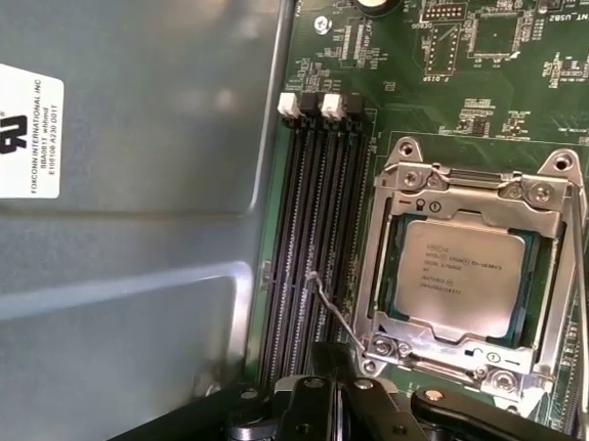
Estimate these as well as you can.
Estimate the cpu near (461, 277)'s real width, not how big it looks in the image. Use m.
0.043 m
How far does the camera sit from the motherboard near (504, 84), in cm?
15.0 cm
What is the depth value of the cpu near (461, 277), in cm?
15.1 cm
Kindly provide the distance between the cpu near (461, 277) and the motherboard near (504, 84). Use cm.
7.4 cm
